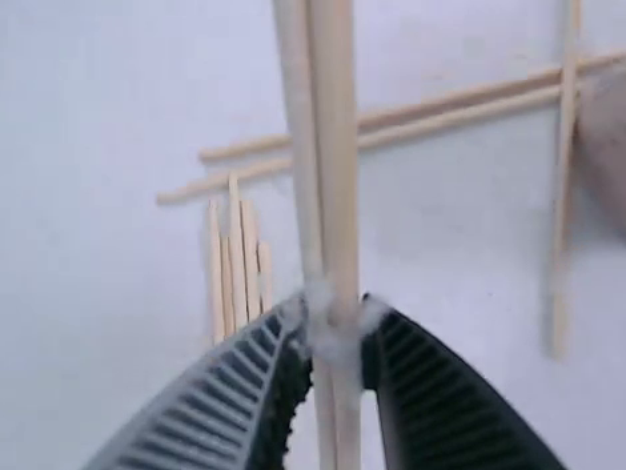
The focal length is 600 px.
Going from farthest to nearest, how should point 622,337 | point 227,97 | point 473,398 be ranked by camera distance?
point 227,97 > point 622,337 > point 473,398

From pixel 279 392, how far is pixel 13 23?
27.6cm

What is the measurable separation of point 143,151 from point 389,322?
20.0cm

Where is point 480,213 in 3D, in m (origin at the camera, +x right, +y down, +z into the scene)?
(0.071, -0.009, 0.250)

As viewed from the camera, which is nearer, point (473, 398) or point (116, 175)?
point (473, 398)

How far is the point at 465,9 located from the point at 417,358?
191mm

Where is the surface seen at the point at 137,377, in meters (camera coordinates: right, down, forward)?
(-0.079, 0.065, 0.285)

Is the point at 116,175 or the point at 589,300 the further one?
the point at 116,175

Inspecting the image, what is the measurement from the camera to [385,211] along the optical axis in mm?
259

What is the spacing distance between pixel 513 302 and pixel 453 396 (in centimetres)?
16.1

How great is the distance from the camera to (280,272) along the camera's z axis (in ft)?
0.886

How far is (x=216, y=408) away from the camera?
9.7cm

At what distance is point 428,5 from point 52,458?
10.53 inches

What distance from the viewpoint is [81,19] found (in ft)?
0.962

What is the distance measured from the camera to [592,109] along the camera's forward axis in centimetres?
21.6

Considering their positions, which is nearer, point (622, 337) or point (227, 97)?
point (622, 337)

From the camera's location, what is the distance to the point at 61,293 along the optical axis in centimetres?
29.5

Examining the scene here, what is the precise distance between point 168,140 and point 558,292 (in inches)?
7.30

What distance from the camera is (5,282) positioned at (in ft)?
0.991

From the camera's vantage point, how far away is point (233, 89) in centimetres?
27.5

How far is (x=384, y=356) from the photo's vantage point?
11.2cm

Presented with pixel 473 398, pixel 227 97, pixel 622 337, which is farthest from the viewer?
pixel 227 97

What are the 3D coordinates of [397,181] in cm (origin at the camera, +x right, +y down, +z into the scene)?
(3.7, -2.3, 25.8)
